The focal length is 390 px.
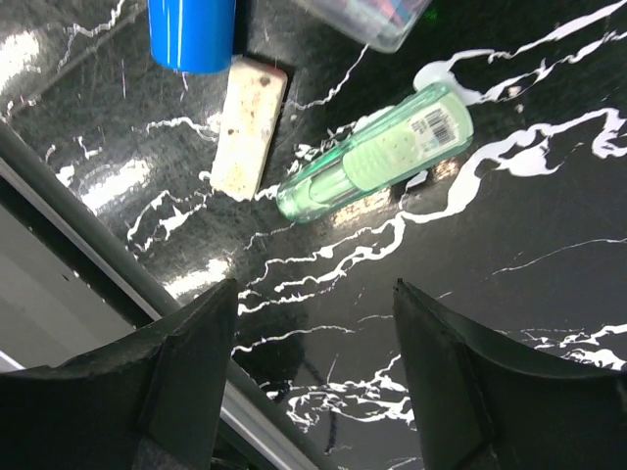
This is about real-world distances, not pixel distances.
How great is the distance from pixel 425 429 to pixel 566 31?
136mm

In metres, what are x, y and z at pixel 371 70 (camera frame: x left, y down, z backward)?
(-0.020, -0.063, -0.144)

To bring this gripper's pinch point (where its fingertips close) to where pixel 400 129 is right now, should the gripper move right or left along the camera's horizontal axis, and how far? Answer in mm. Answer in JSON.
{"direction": "right", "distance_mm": 32}

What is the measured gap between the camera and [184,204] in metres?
0.190

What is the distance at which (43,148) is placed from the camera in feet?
0.599

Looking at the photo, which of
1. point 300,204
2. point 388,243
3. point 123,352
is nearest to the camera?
point 123,352

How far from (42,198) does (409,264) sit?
7.76 inches

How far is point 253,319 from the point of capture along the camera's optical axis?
0.231m

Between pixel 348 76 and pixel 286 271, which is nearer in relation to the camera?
pixel 348 76

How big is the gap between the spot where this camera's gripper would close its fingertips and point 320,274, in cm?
5.5

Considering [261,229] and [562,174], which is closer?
[562,174]

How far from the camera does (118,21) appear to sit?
5.73 inches

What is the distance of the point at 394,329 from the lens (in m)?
0.219

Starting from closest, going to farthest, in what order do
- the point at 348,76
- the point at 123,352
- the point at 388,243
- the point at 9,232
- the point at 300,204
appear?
the point at 123,352
the point at 348,76
the point at 300,204
the point at 388,243
the point at 9,232

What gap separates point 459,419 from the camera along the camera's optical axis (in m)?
0.080

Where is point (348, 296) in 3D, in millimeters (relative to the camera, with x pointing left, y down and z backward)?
(-17, 31, -210)

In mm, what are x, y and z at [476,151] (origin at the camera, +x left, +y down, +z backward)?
(-65, -36, -155)

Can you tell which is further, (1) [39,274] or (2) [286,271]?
(1) [39,274]

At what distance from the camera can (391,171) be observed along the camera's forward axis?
15.1 centimetres

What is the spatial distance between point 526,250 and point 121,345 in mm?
170

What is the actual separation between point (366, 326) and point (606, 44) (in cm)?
16.4

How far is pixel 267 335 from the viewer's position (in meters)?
0.238

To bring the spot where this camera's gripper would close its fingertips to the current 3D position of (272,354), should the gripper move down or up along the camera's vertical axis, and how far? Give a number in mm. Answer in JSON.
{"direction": "down", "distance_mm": 56}

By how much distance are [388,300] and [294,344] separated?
6.9cm

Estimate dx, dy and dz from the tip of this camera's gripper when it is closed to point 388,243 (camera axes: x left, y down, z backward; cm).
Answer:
(-3.6, -1.7, -3.8)

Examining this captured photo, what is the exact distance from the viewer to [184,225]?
0.198m

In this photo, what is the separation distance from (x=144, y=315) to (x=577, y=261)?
24.9 cm
